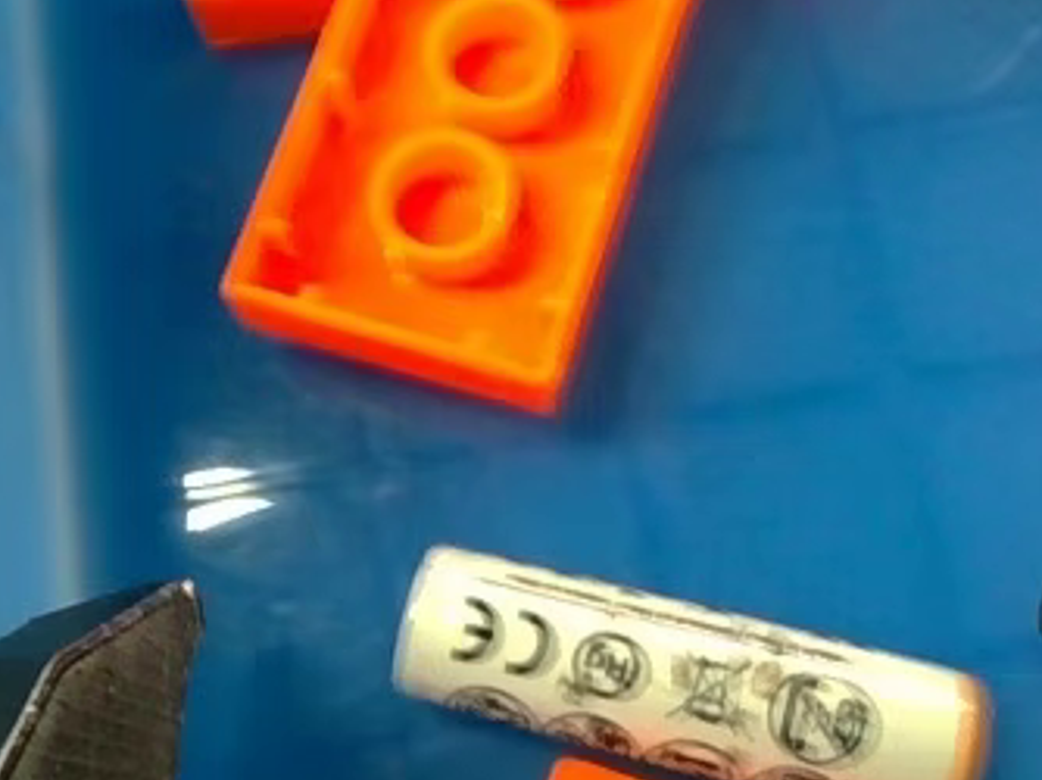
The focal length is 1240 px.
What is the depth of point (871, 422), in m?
0.12
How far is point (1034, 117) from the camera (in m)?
0.12
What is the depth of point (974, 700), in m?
0.11
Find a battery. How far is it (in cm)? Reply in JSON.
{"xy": [744, 703], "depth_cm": 10.7}
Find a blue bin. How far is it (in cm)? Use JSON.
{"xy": [1034, 260], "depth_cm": 12.3}
